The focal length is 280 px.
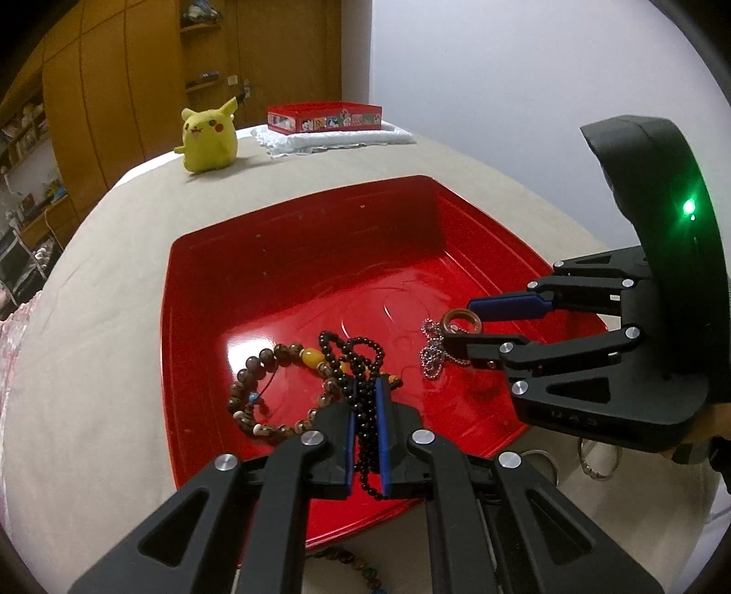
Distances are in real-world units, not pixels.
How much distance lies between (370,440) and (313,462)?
0.099 ft

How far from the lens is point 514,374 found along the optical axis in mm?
110

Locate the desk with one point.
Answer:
[114, 320]

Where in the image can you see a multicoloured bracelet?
(360, 567)

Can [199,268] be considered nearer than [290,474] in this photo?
No

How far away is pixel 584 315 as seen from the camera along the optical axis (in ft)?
0.486

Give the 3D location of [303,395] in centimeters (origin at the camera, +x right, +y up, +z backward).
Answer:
(-4.1, -5.6, -17.7)

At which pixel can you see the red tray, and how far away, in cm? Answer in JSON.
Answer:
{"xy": [297, 255], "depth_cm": 25.3}

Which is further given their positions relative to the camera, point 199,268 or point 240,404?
point 199,268

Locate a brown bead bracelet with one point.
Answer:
[273,389]

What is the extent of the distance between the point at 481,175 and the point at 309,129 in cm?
38.5

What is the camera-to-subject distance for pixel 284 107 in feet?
2.065

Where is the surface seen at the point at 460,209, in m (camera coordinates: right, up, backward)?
(0.087, 0.093, -0.236)

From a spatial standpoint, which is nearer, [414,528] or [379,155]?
[414,528]

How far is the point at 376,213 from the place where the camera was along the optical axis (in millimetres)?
261

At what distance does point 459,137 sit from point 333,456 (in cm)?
150.4

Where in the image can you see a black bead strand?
[362,365]

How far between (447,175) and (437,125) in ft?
3.779

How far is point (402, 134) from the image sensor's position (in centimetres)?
58.5

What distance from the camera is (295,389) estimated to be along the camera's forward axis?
0.590 ft

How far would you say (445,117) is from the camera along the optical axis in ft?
3.856

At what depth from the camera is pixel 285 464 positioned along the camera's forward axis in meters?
0.064
